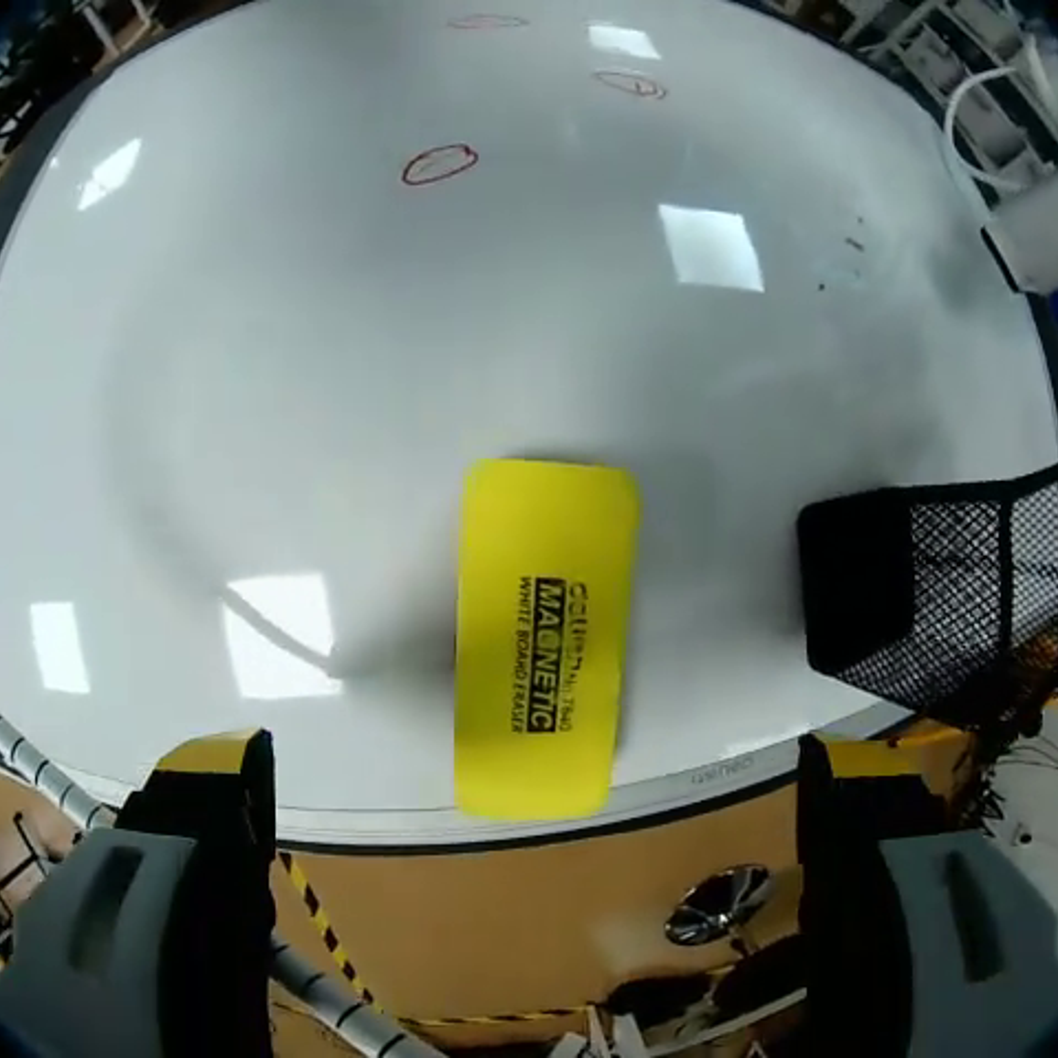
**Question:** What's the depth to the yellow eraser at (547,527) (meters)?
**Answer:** About 0.13 m from the camera.

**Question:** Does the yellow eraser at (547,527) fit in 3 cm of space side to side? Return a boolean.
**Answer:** false

